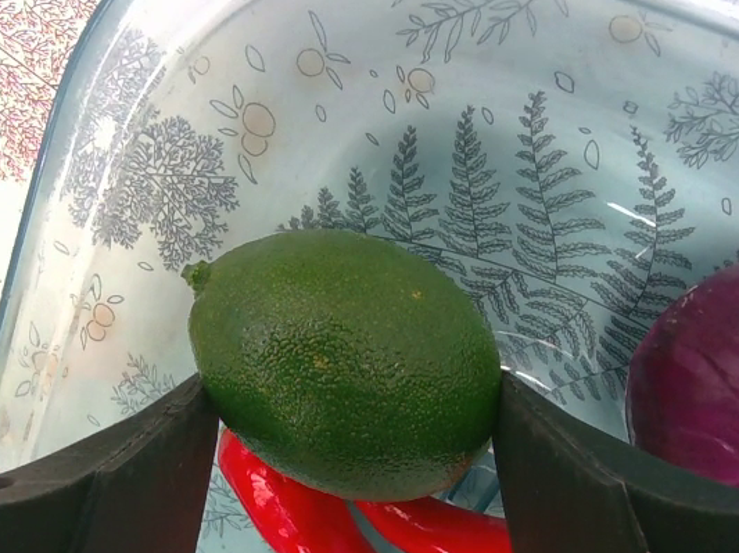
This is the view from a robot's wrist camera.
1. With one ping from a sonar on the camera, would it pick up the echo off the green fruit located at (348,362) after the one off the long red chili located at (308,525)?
no
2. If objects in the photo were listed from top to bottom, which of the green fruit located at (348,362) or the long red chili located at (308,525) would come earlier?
the green fruit
